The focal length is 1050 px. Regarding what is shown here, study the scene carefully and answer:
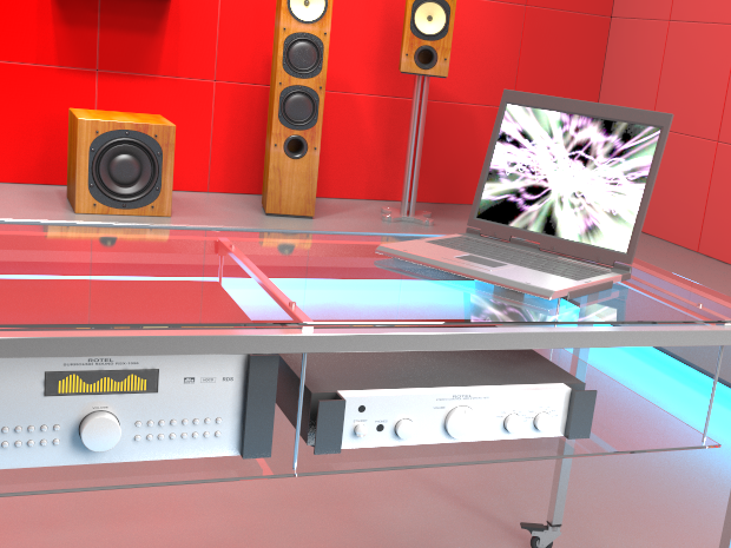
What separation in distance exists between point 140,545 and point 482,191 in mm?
987

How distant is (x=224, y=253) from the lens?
5.42 ft

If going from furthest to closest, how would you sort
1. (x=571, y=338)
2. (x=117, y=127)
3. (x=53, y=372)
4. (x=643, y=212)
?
(x=117, y=127)
(x=643, y=212)
(x=571, y=338)
(x=53, y=372)

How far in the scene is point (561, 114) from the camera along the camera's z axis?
186cm

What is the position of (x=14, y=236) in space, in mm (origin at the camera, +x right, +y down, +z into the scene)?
(-529, -56, 1624)

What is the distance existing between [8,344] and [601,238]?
3.27ft

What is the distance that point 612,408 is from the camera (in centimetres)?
175

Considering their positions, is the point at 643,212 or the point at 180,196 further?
the point at 180,196

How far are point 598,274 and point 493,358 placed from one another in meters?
0.23

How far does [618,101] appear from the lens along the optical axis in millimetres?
5242

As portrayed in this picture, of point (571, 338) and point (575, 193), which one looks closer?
point (571, 338)

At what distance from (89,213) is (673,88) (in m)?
2.67

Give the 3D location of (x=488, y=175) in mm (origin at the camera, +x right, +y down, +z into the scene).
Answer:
(228, -183, 1928)

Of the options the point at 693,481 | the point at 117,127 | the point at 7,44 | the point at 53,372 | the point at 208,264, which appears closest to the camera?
the point at 53,372

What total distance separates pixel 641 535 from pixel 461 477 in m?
0.47

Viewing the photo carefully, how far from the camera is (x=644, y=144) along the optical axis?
1.75m

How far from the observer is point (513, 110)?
1.92 meters

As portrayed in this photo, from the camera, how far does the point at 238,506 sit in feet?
7.65

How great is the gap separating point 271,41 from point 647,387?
93.2 inches

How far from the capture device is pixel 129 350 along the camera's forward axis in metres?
1.25

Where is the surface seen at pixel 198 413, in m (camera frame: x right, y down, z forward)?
(-0.21, 0.18, 1.35)

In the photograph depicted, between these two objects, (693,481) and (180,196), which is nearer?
(693,481)

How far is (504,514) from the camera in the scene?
2.40 metres
